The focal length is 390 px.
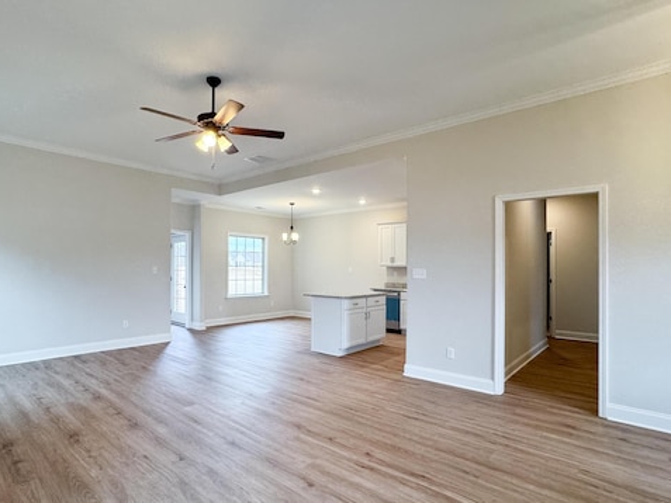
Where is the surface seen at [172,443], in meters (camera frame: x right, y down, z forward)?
(-1.22, 1.43, 2.80)

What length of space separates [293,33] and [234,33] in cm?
42

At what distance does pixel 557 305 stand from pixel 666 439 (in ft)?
15.9

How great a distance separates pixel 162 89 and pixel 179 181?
337cm

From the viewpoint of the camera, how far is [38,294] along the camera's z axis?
4.96 metres

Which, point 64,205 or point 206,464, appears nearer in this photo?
point 206,464

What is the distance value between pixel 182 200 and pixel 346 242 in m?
3.88

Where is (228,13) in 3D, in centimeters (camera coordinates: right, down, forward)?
(-71, -158, 252)

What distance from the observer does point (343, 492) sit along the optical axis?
89.9 inches

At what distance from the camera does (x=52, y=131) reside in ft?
14.9

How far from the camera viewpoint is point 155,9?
2437 millimetres

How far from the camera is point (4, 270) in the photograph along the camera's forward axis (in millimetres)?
4681

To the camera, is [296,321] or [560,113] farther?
[296,321]

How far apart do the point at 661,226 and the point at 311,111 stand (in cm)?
328

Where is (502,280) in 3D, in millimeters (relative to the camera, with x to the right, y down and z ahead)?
(1695, 294, 4193)

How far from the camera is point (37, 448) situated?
103 inches

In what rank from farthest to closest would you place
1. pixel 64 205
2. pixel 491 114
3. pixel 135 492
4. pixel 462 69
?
1. pixel 64 205
2. pixel 491 114
3. pixel 462 69
4. pixel 135 492

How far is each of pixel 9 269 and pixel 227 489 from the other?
4.54 meters

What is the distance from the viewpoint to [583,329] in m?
7.52

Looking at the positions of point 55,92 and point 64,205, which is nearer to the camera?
point 55,92

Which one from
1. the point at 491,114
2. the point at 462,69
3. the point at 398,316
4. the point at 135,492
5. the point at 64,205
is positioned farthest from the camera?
the point at 398,316

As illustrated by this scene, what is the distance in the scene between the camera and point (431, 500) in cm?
224

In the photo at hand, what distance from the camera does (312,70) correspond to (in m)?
3.33
